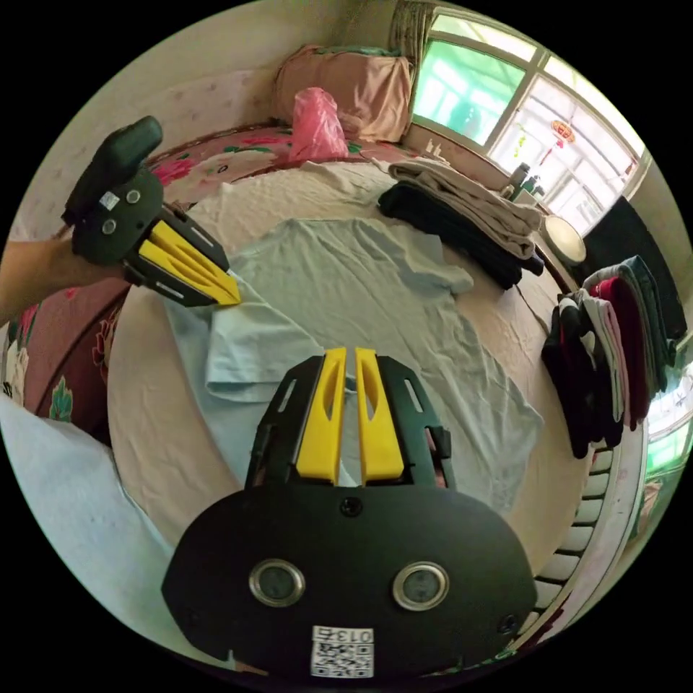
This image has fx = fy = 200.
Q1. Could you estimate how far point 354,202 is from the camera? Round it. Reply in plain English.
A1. Point 354,202 lies at roughly 39 centimeters from the camera.

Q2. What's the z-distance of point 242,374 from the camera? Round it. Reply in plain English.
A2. The range from the camera to point 242,374 is 20 centimeters.

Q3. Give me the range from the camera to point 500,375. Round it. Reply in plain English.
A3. The camera is separated from point 500,375 by 29 centimeters.

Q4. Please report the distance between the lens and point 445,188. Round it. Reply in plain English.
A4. The camera is separated from point 445,188 by 33 centimeters.

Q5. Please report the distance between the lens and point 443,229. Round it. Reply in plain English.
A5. The distance between the lens and point 443,229 is 37 centimeters.

